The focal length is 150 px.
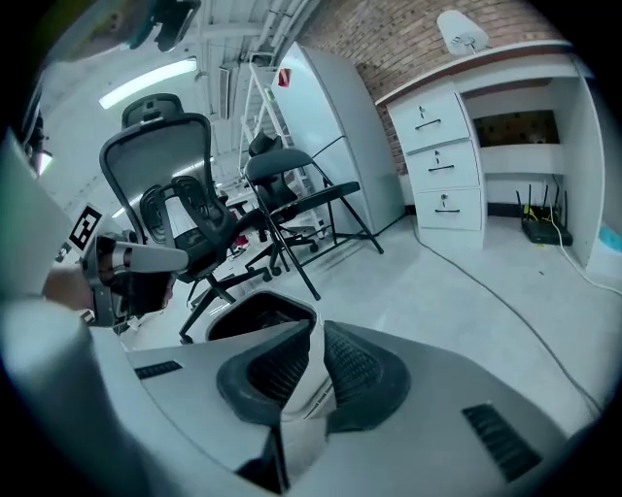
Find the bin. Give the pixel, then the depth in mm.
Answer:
(255, 313), 392 mm

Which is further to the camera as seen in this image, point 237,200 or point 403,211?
point 237,200

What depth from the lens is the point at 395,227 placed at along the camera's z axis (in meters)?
1.02

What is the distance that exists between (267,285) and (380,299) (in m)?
0.70

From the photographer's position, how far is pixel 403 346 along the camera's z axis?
0.208 feet

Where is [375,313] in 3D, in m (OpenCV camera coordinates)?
(0.203, 0.212, 0.445)

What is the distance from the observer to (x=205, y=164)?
54.7 centimetres

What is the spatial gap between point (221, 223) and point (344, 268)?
66.8 cm

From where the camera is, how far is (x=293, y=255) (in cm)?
65.1

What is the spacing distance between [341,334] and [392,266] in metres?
0.65

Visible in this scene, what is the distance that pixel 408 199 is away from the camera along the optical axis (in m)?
1.10

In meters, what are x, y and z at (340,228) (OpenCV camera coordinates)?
(0.207, -0.171, 1.155)

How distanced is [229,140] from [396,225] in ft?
14.85

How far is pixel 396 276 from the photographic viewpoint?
56.4 cm

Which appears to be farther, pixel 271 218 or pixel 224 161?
pixel 224 161

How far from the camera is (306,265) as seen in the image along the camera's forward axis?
0.99 metres

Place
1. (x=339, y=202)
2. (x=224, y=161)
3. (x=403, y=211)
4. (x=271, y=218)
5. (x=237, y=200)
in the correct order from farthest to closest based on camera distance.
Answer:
(x=224, y=161), (x=237, y=200), (x=403, y=211), (x=339, y=202), (x=271, y=218)

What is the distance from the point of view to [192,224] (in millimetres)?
494
